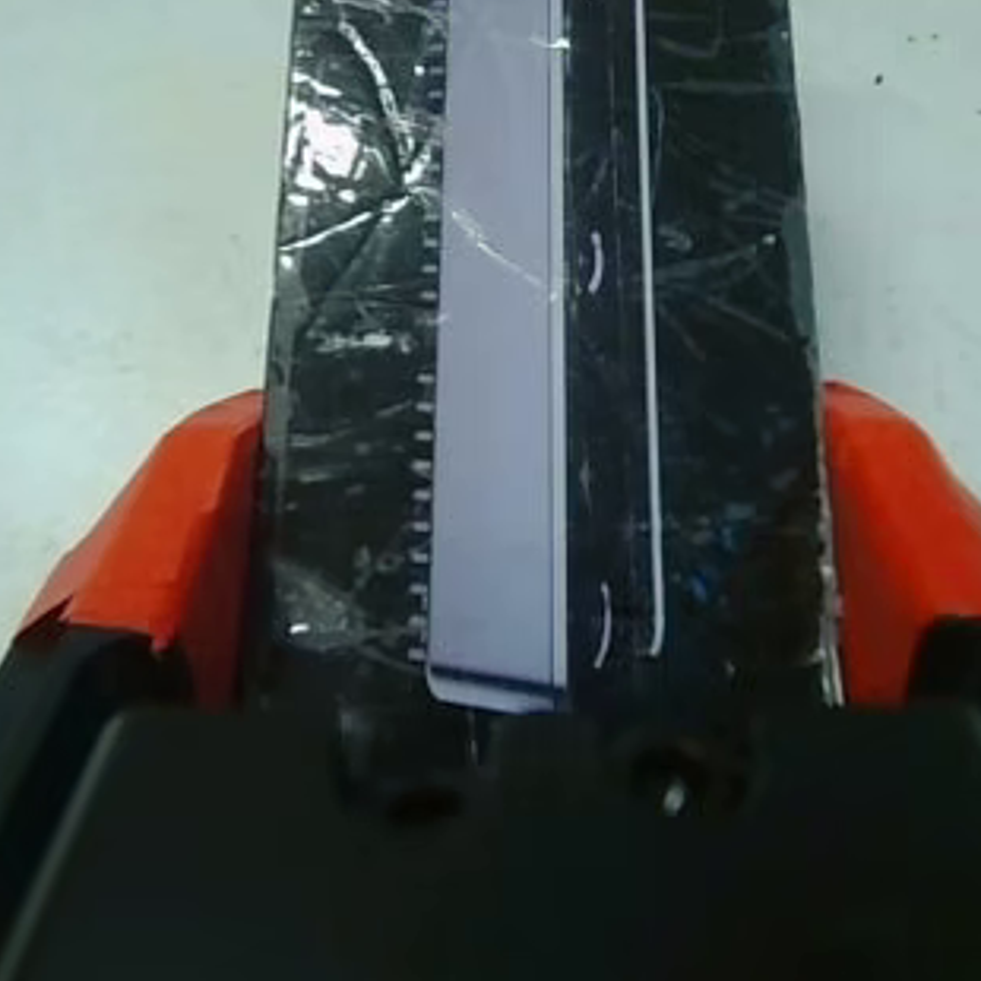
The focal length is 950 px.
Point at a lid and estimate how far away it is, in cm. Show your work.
Location: (539, 305)
Endpoints: (276, 297), (811, 305)
Size in the image = √((811 − 276)² + (305 − 297)²) = 535 px
Real size ≈ 6.2 cm
Depth = focal length × real size ÷ size in the image = 950 × 6.2 ÷ 535 = 11.0 cm
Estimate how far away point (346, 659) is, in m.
0.100
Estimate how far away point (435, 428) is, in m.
0.106
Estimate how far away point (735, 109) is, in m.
0.115
